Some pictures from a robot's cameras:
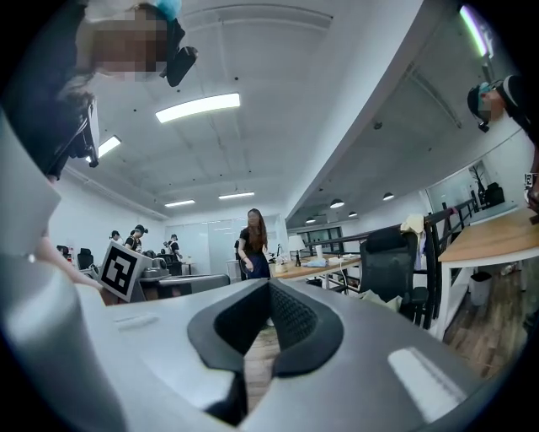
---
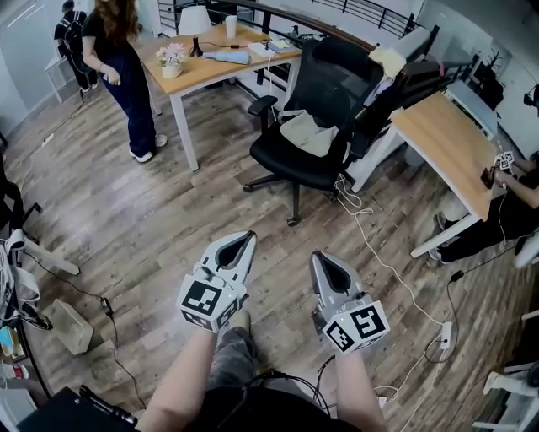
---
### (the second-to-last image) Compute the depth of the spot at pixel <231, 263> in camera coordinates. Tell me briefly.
Looks like 14.6 feet.

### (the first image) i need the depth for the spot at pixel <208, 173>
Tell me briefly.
13.4 feet or so.

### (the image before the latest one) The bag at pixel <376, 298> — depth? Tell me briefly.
About 2.1 feet from the camera.

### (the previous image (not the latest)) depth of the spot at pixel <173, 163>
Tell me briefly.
Maybe 10.6 feet.

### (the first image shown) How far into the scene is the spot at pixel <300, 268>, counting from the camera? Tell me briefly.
Close to 4.2 feet.

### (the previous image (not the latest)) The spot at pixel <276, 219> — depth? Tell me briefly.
I'd estimate 18.1 feet.

